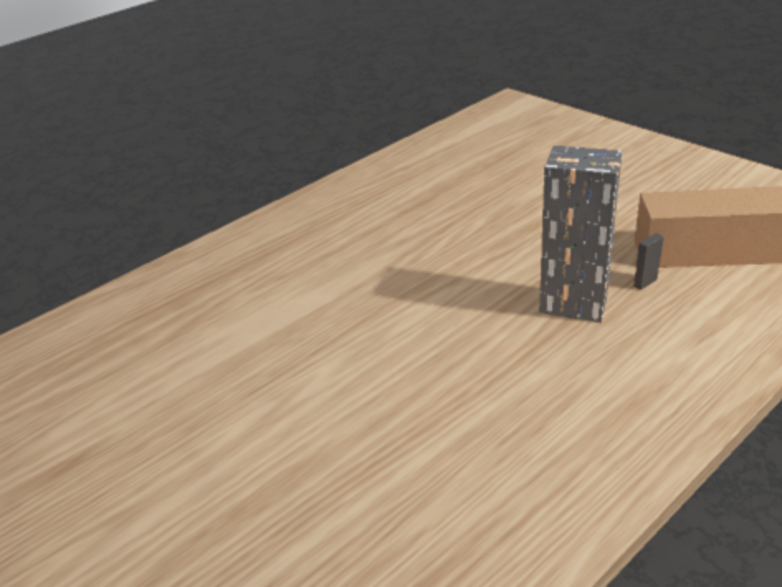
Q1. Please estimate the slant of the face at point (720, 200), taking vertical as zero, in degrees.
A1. 90°.

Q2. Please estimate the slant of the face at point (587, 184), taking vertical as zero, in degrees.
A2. 0°.

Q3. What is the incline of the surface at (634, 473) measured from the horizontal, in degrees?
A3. 0°.

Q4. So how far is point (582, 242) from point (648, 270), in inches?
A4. 5.2 inches.

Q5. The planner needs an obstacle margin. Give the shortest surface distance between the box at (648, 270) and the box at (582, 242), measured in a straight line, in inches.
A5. 1.5 inches.

